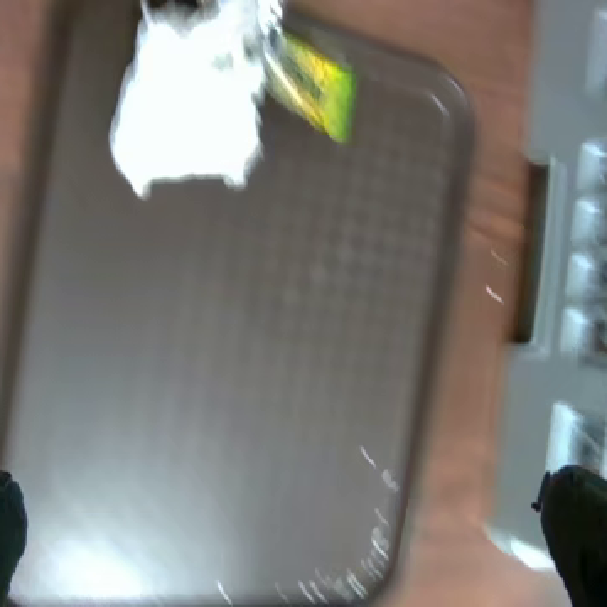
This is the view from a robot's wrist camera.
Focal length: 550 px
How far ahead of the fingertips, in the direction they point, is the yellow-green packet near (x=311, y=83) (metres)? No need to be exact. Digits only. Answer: 0.32
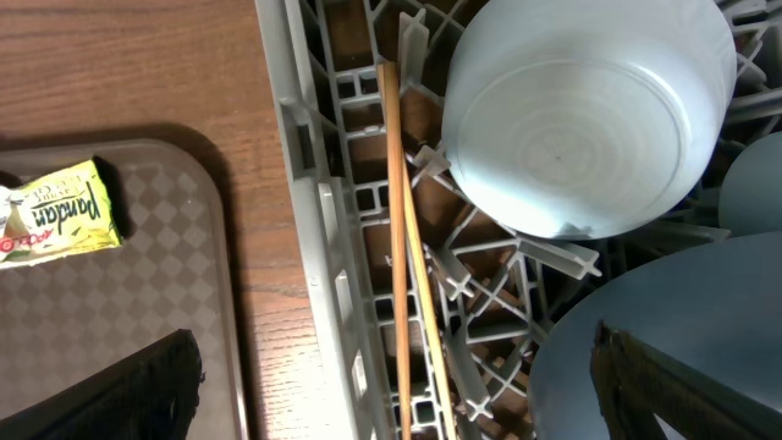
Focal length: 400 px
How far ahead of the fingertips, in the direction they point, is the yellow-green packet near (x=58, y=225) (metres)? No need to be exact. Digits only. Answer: 0.15
